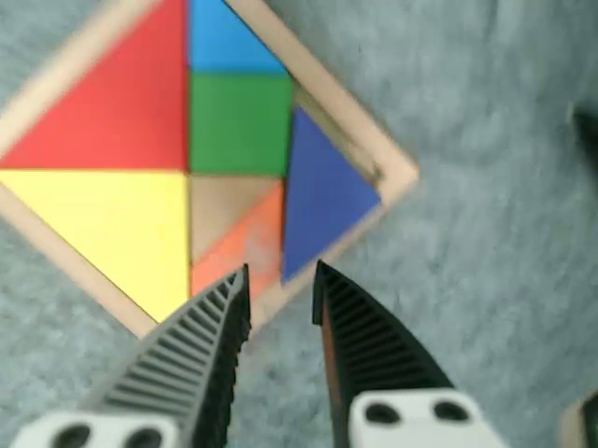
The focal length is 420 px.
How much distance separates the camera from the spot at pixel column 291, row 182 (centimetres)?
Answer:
I'd say 15.8 centimetres.
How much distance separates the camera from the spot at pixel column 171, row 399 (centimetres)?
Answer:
I'd say 7.9 centimetres.
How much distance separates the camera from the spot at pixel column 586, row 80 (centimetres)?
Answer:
I'd say 14.8 centimetres.
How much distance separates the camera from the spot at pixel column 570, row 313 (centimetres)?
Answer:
I'd say 17.5 centimetres.
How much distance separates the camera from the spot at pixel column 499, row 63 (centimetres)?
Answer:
I'd say 14.7 centimetres.
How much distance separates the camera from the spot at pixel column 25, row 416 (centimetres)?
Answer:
I'd say 19.0 centimetres.
